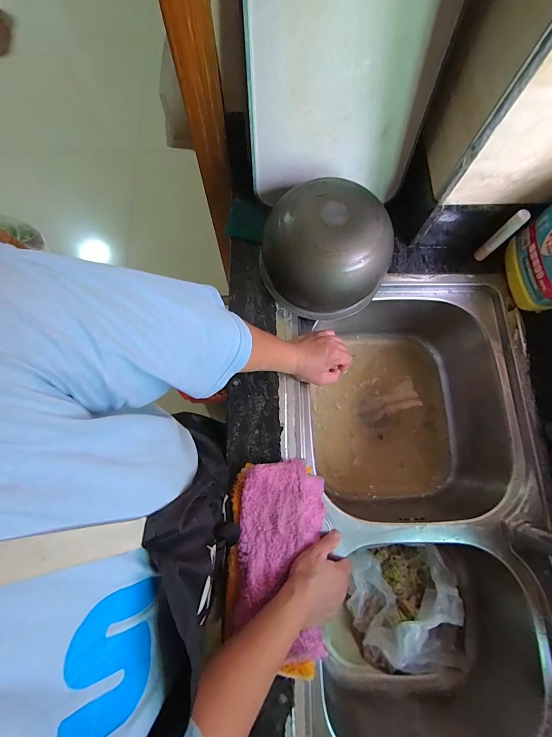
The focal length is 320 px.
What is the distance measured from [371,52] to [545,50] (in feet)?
0.686

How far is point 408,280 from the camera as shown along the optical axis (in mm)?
602

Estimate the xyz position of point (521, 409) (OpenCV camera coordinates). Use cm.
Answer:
(42.8, 7.2, 55.6)

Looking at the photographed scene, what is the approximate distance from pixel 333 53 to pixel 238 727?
78.6 centimetres

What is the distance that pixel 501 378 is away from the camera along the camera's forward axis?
0.583 m

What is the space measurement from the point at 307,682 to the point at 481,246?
0.750 m

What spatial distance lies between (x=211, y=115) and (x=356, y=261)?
14.70 inches

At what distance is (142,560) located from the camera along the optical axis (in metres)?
0.215

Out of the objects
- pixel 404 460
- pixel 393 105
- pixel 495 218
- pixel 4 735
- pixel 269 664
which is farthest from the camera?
pixel 404 460

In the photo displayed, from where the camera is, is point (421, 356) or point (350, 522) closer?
point (350, 522)

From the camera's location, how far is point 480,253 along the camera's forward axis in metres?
0.601

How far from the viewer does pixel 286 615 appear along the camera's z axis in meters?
0.382

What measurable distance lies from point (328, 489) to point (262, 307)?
0.399m

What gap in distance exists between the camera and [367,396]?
726 millimetres

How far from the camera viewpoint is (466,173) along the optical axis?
0.463m

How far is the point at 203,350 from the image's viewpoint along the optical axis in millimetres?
328

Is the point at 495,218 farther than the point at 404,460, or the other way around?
the point at 404,460

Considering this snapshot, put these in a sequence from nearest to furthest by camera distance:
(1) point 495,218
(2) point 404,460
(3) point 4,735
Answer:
(3) point 4,735
(1) point 495,218
(2) point 404,460

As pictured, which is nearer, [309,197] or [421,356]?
[309,197]

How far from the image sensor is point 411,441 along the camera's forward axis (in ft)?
2.319

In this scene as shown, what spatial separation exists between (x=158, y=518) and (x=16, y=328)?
150mm

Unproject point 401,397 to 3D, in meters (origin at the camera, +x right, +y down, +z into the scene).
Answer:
(0.287, 0.066, 0.729)

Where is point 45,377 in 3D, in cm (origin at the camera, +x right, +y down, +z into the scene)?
(-11.7, 0.4, 16.2)
